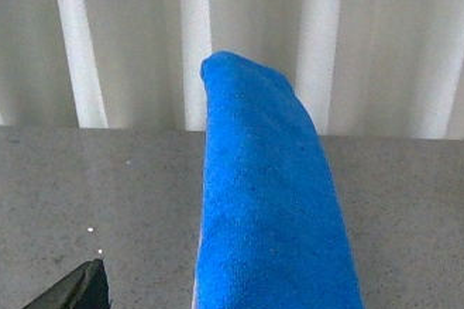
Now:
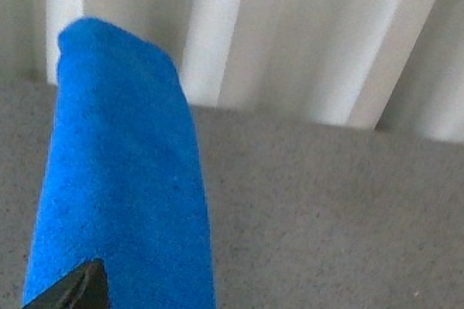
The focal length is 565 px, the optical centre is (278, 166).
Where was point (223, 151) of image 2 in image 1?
[338, 165]
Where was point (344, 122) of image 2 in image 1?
[443, 133]
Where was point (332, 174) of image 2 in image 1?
[438, 175]
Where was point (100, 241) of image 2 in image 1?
[254, 177]
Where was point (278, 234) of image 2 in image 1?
[394, 222]
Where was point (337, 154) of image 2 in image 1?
[441, 160]
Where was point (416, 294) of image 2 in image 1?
out of view
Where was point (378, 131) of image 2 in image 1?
out of view
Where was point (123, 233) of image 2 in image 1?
[269, 174]
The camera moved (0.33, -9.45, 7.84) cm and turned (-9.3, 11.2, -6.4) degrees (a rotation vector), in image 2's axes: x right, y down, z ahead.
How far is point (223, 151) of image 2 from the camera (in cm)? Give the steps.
In image 1: (338, 165)
Lens distortion: small
Without the rotation = (338, 165) rotated by (9.3, -11.2, 6.4) degrees = (232, 73)
Shift in y = 73 - 151 = -78 px
Pixels from centre = 73 - 166 = -93 px
Depth = (focal length * move down - pixels from centre * move ahead) / shift = (565 * (-9.45) - (-93) * 7.84) / (-78) = (-5339.25 - (-729.12)) / (-78) = -4610.13 / (-78) = 59.1 cm
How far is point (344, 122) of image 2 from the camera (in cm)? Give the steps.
In image 1: (443, 133)
Lens distortion: small
Without the rotation = (443, 133) rotated by (9.3, -11.2, 6.4) degrees = (338, 55)
Shift in y = 55 - 122 = -67 px
Pixels from centre = 55 - 166 = -111 px
Depth = (focal length * move down - pixels from centre * move ahead) / shift = (565 * (-9.45) - (-111) * 7.84) / (-67) = (-5339.25 - (-870.24)) / (-67) = -4469.01 / (-67) = 66.7 cm
